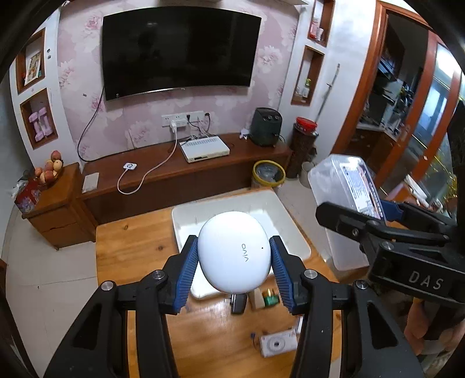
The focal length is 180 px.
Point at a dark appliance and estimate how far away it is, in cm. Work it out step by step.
Pixel: (265, 128)
Edge pixels: (251, 123), (280, 131)
Apparent size = sqrt((280 - 251)^2 + (131 - 123)^2) = 30 px
Real size ≈ 24.2 cm
Distance = focal length * real size / apparent size = 180 * 24.2 / 30 = 145.2 cm
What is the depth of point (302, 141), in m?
1.441
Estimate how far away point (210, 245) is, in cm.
10.3
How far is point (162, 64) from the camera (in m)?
0.835
